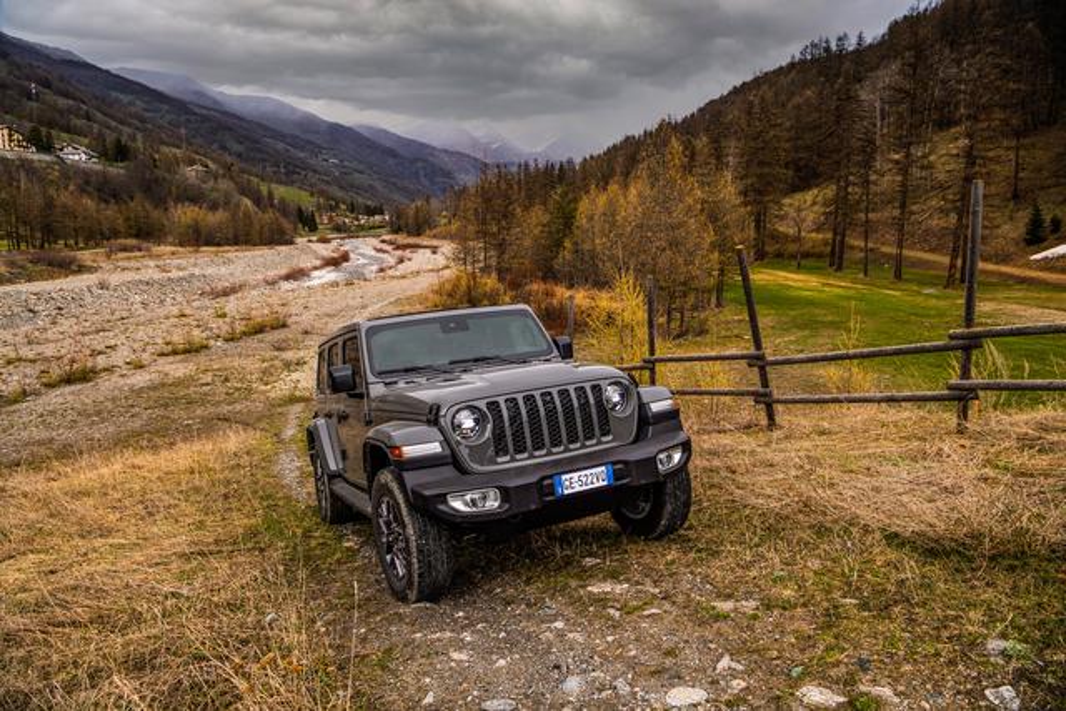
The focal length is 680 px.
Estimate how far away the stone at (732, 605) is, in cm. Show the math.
Edges: (711, 604), (759, 604)
Actual size ≈ 32.0 cm
Size in the image = 759 − 711 = 48 px
Depth = focal length × actual size / size in the image = 680 × 32.0 / 48 = 453.3 cm
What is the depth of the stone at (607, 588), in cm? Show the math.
Edges: (586, 587), (629, 587)
Actual size ≈ 32.0 cm
Size in the image = 629 − 586 = 43 px
Depth = focal length × actual size / size in the image = 680 × 32.0 / 43 = 506.0 cm
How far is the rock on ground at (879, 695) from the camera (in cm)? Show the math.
Edges: (863, 685), (899, 705)
Actual size ≈ 20.3 cm
Size in the image = √((899 − 863)² + (705 − 685)²) = 41 px
Depth = focal length × actual size / size in the image = 680 × 20.3 / 41 = 336.7 cm
